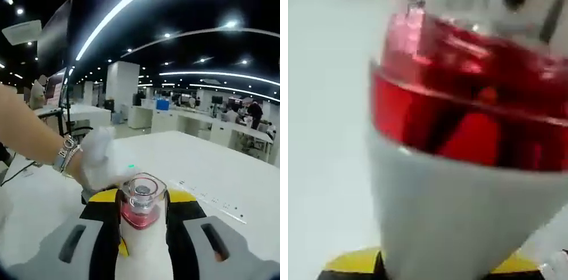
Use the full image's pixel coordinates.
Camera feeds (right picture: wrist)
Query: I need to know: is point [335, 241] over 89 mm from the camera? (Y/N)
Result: Y
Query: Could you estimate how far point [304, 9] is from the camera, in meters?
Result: 0.490
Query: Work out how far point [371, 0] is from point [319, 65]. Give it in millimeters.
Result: 423
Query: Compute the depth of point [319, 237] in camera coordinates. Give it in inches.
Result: 5.0
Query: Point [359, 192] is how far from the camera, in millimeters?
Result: 155
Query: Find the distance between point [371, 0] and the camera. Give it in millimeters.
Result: 578
